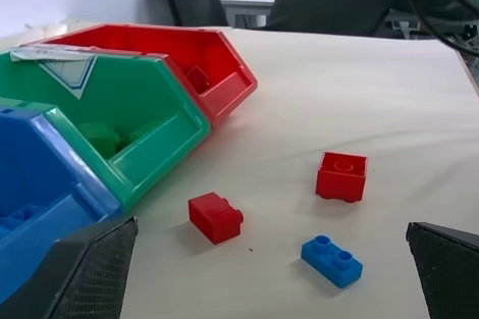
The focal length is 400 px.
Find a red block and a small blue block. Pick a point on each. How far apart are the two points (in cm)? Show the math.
Red block: pixel (214, 216), depth ≈ 23.1 cm
Small blue block: pixel (336, 264), depth ≈ 20.1 cm
Offset across the image ≈ 6.7 cm
Depth offset = 23.1 - 20.1 = 3.0 cm
Total distance = sqrt(offset across the image^2 + depth offset^2) = sqrt(6.7^2 + 3.0^2) = 7.3 cm
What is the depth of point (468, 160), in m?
0.312
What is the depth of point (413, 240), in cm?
10.0
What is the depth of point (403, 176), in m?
0.294
